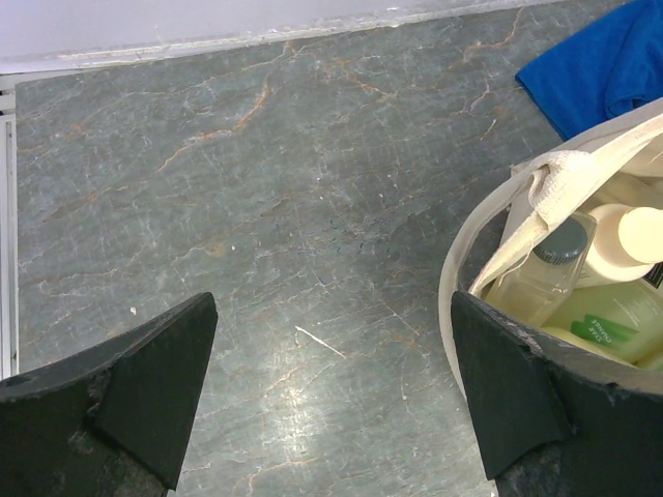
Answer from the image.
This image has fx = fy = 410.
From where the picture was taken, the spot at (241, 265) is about 49 cm away.
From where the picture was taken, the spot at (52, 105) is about 54 cm away.
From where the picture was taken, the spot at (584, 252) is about 29 cm away.
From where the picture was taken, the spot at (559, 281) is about 30 cm away.
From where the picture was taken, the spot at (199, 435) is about 47 cm away.
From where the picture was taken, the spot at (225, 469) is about 46 cm away.
